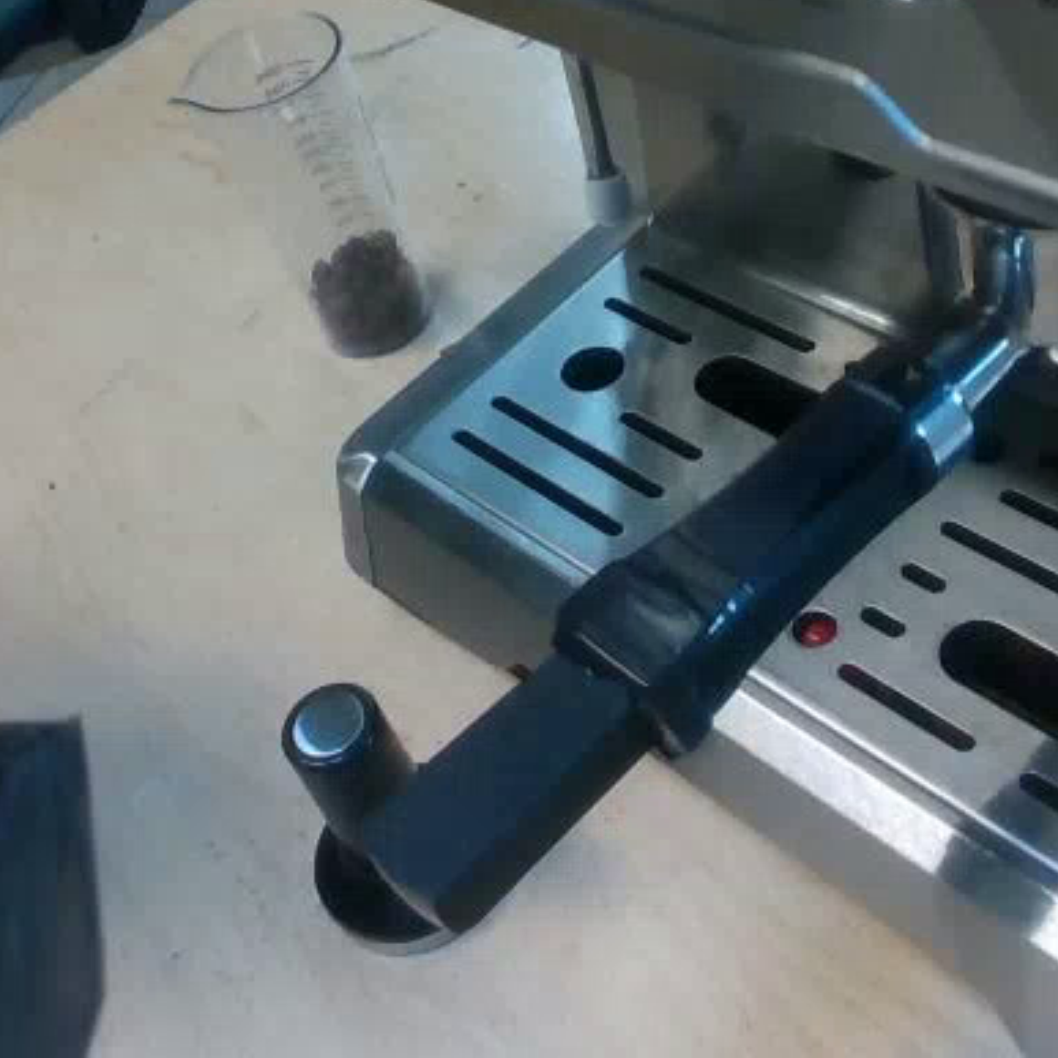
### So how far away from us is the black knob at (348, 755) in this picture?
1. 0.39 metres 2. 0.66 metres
1

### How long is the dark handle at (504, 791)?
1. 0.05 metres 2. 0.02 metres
1

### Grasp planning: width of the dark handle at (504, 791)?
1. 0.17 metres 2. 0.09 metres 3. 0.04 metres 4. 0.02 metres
4

